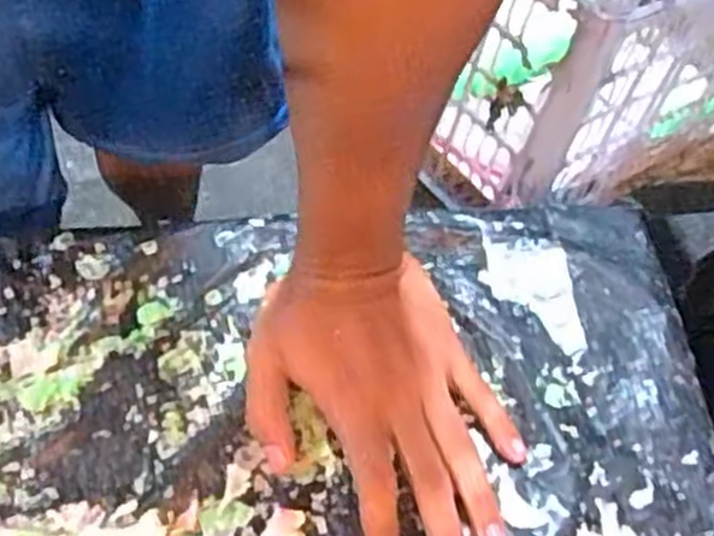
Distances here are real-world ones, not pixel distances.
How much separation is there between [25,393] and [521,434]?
26.6cm

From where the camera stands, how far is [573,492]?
17.81 inches

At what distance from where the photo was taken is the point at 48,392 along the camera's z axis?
473 millimetres

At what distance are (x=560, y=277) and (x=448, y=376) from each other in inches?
3.92

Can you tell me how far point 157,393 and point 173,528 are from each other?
0.074 meters

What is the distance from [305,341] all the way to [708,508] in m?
0.226

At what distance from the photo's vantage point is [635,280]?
0.521 m

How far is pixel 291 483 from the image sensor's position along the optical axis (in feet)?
1.510

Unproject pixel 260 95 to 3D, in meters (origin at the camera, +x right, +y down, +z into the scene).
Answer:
(-0.085, -0.153, 0.770)

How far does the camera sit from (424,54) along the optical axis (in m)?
0.337

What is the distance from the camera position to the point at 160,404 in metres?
0.476

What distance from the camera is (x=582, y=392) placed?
0.480 m

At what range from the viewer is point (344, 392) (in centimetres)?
44.6

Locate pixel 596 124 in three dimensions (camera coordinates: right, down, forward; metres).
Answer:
(0.197, -0.118, 0.709)

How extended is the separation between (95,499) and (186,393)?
7.1 cm

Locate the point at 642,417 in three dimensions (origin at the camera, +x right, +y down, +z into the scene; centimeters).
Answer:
(15.6, 8.1, 47.6)

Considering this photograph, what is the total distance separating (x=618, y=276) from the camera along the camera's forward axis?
0.521 meters
